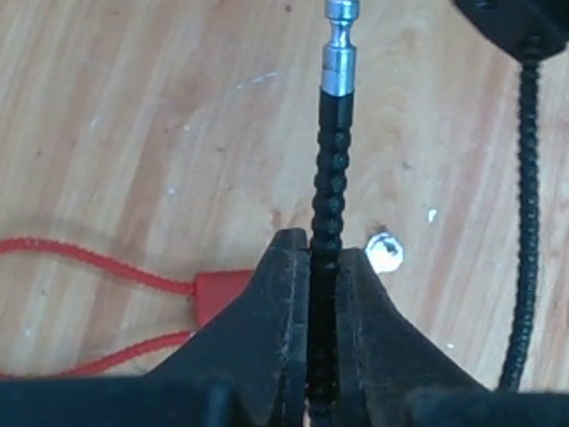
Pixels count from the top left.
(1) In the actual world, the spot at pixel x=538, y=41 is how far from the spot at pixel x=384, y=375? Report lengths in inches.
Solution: 5.6
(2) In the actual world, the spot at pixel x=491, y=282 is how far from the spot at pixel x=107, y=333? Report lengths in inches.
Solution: 6.9
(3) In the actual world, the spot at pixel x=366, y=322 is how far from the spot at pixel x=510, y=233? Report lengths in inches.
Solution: 10.8
